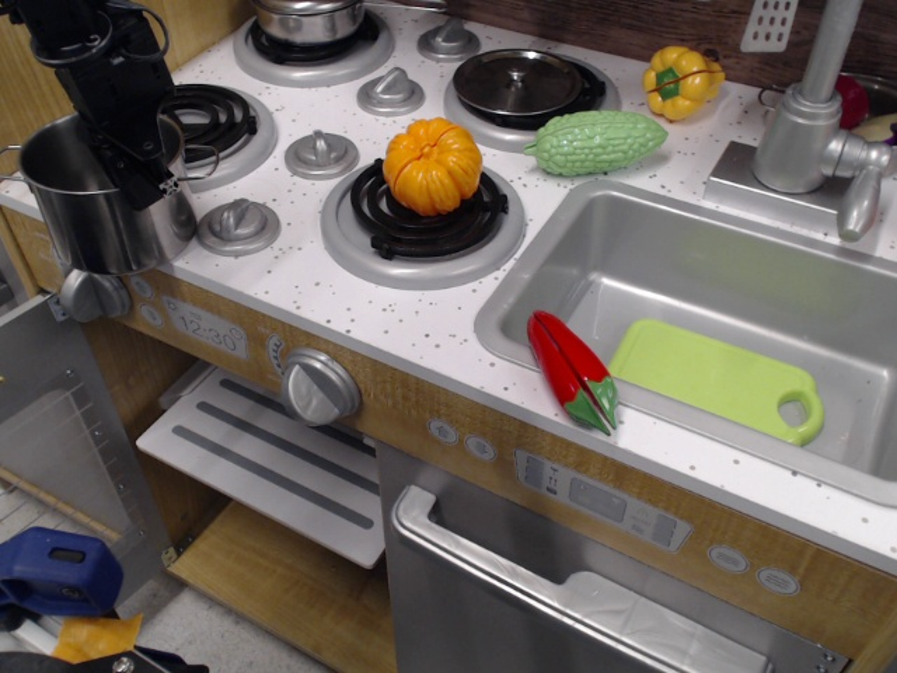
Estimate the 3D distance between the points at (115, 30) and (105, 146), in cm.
7.8
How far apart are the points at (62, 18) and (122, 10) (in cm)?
4.0
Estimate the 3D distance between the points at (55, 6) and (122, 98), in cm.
5.9
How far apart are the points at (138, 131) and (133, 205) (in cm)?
5.8
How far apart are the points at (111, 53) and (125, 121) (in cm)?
3.7
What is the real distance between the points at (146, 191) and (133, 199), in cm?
1.2
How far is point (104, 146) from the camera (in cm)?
47.8
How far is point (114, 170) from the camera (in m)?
0.460
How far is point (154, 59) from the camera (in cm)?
43.9
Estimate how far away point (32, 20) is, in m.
0.394
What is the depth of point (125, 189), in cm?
47.2
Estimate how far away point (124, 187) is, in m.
0.470
